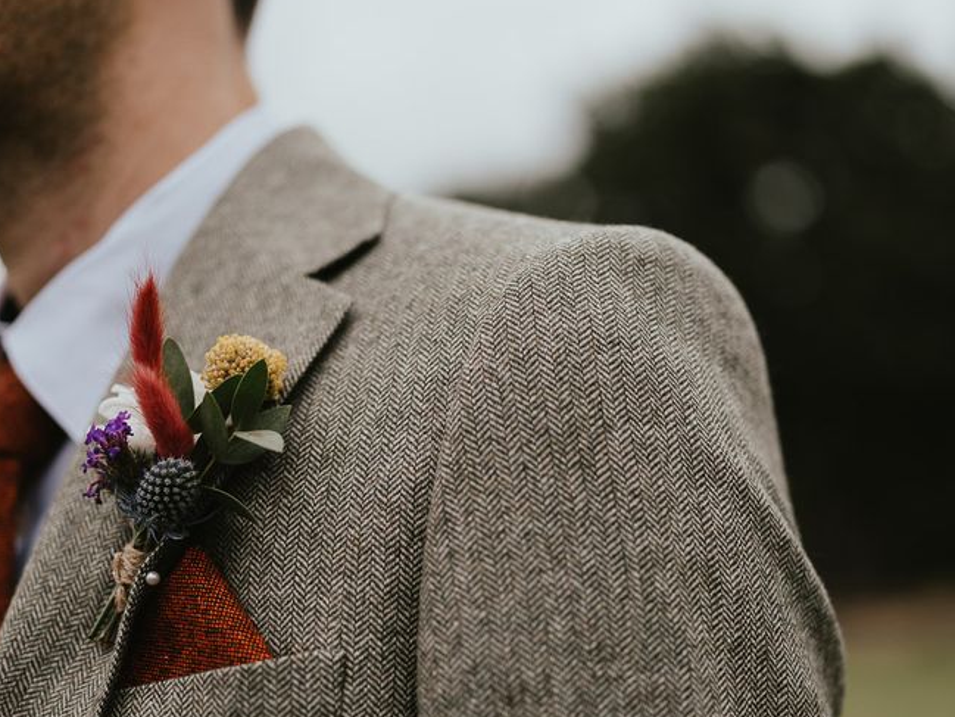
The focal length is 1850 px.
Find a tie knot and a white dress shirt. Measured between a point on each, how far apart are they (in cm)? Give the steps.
Tie knot: pixel (2, 420), depth ≈ 74.8 cm
White dress shirt: pixel (102, 301), depth ≈ 73.8 cm
Offset across the image ≈ 6.3 cm
Depth offset = 74.8 - 73.8 = 1.0 cm
Distance = √(offset across the image² + depth offset²) = √(6.3² + 1.0²) = 6.4 cm
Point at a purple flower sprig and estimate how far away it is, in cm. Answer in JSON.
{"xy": [109, 457], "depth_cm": 61.3}
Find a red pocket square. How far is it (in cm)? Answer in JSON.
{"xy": [190, 626], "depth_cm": 60.9}
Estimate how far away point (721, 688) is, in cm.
57.1
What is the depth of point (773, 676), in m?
0.58
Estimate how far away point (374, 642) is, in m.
0.59
